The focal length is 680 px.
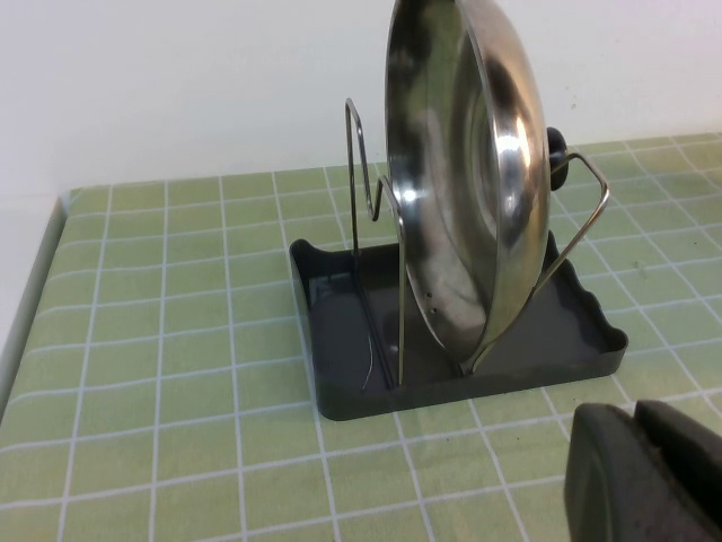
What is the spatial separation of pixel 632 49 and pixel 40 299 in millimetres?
554

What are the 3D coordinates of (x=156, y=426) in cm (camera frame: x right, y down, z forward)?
(-12.4, 9.0, 42.3)

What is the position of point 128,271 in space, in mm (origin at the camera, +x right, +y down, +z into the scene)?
(-180, -7, 539)

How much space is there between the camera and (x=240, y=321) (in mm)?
495

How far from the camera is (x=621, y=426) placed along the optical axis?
10.0 centimetres

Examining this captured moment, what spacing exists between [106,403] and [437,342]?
0.222 m

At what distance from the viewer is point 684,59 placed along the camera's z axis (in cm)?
64.7

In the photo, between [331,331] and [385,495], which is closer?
[385,495]

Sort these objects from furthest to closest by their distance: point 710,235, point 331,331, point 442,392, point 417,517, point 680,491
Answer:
1. point 710,235
2. point 331,331
3. point 442,392
4. point 417,517
5. point 680,491

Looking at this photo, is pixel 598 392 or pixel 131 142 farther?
pixel 131 142

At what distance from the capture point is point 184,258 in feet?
1.816

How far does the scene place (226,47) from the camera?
0.571 metres

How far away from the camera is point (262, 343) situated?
18.77 inches

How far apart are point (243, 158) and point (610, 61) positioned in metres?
0.352

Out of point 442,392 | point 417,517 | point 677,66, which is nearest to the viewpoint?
point 417,517

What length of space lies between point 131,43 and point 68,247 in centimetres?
17.4

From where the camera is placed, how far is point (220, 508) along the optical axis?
1.241 ft

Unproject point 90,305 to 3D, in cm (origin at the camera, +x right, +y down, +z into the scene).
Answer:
(-19.7, 1.9, 50.9)

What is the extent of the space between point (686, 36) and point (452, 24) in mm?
356

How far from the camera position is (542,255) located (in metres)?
0.335

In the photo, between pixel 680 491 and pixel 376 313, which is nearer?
pixel 680 491

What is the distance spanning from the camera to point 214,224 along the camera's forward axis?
589 millimetres

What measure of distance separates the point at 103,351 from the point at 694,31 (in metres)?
0.580
